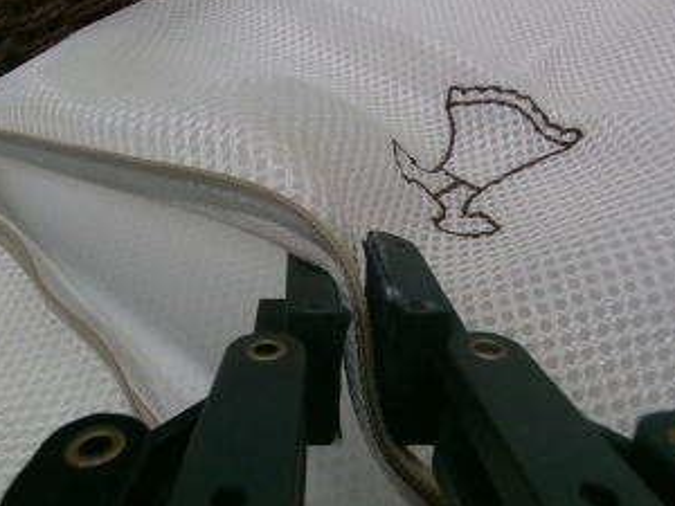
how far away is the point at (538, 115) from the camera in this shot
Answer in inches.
Estimated at 7.3in.
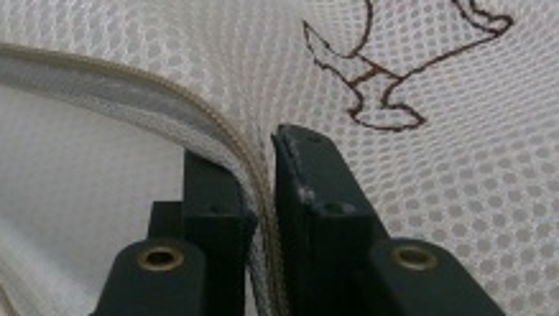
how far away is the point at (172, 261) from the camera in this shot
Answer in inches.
Estimated at 2.8in.
